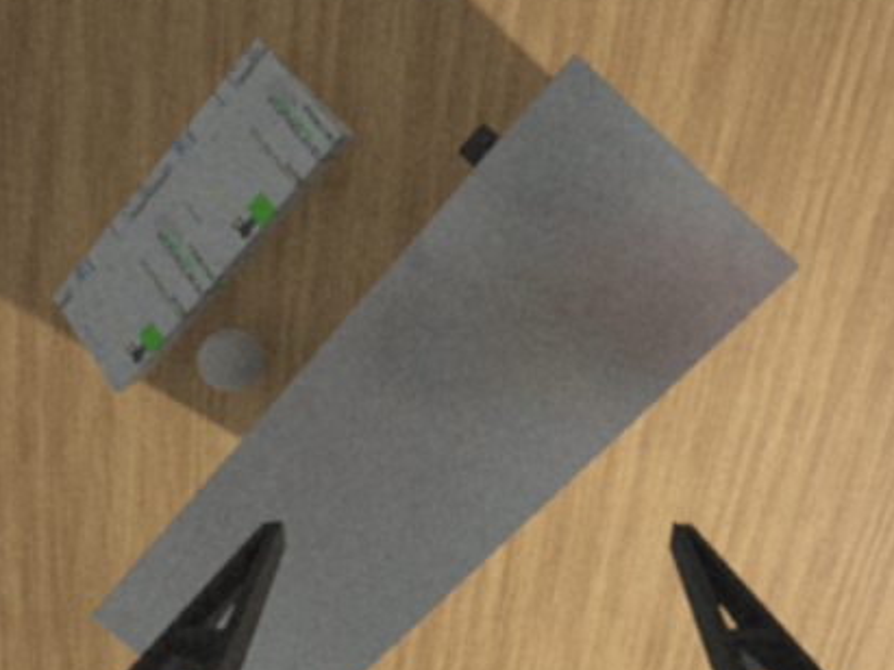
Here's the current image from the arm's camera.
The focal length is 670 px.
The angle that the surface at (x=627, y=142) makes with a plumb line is 90°.
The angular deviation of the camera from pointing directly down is 18°.
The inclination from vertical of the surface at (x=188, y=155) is 70°.
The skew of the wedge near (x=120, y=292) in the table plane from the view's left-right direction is 46°.
